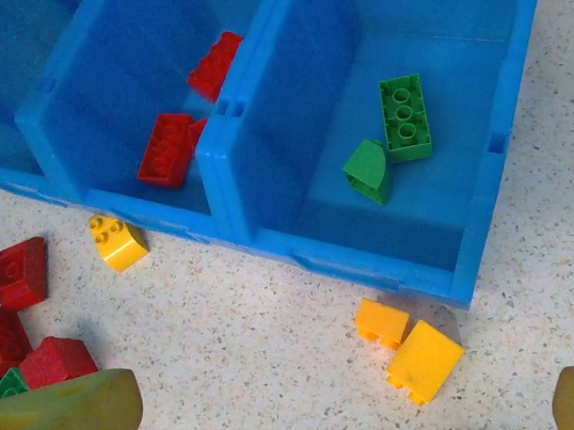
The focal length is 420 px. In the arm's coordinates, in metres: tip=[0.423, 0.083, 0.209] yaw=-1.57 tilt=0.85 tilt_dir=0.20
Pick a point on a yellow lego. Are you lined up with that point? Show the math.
Yellow lego: at (427, 357)
Going straight down, the gripper lands at: (408, 394)
Offset right in the picture ≈ 0.013 m
Offset up in the picture ≈ 0.020 m
Picture right, in the arm's axes = (cos(yaw), sin(yaw)) = (cos(-1.57), sin(-1.57)) = (0.001, -1.000)
Picture up, in the arm's axes = (-sin(yaw), cos(yaw)) = (1.000, 0.001)
Move = offset right × picture right + offset up × picture up = 0.013 × (0.001, -1.000) + 0.020 × (1.000, 0.001) = (0.020, -0.013) m
Target = tip + move = (0.423, 0.083) + (0.020, -0.013) = (0.443, 0.070) m
Length of the move = √(0.020² + (-0.013)²) = 0.024 m
Lined up (within 0.02 m)? 0.024 ≥ 0.02, so no
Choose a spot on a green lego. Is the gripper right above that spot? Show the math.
Green lego: at (408, 131)
Going straight down, the gripper lands at: (408, 394)
Offset right in the picture ≈ 0.011 m
Offset up in the picture ≈ 0.184 m
Picture right, in the arm's axes = (cos(yaw), sin(yaw)) = (cos(-1.57), sin(-1.57)) = (0.001, -1.000)
Picture up, in the arm's axes = (-sin(yaw), cos(yaw)) = (1.000, 0.001)
Move = offset right × picture right + offset up × picture up = 0.011 × (0.001, -1.000) + 0.184 × (1.000, 0.001) = (0.184, -0.011) m
Target = tip + move = (0.423, 0.083) + (0.184, -0.011) = (0.607, 0.072) m
Length of the move = √(0.184² + (-0.011)²) = 0.184 m
Lined up (within 0.02 m)? 0.184 ≥ 0.02, so no
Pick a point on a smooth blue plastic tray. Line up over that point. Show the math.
Smooth blue plastic tray: at (266, 192)
Going straight down, the gripper lands at: (408, 394)
Offset right in the picture ≈ -0.082 m
Offset up in the picture ≈ 0.124 m
Picture right, in the arm's axes = (cos(yaw), sin(yaw)) = (cos(-1.57), sin(-1.57)) = (0.001, -1.000)
Picture up, in the arm's axes = (-sin(yaw), cos(yaw)) = (1.000, 0.001)
Move = offset right × picture right + offset up × picture up = -0.082 × (0.001, -1.000) + 0.124 × (1.000, 0.001) = (0.124, 0.082) m
Target = tip + move = (0.423, 0.083) + (0.124, 0.082) = (0.547, 0.165) m
Length of the move = √(0.124² + 0.082²) = 0.149 m
Lined up to begin with (within 0.02 m)? 0.149 ≥ 0.02, so no
